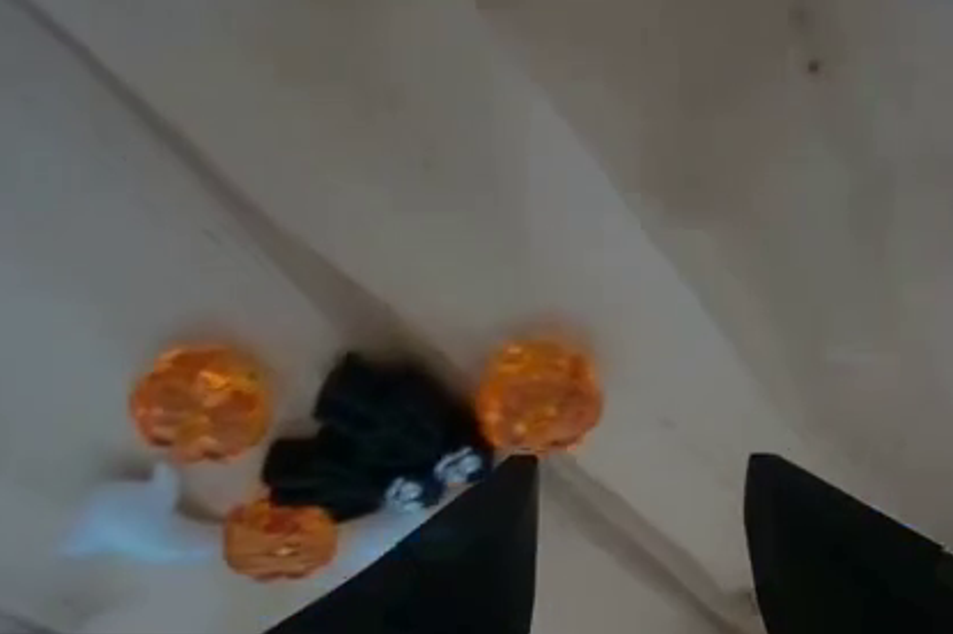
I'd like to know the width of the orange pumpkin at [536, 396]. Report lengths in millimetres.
23 mm

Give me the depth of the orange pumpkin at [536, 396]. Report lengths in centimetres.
13.3 cm

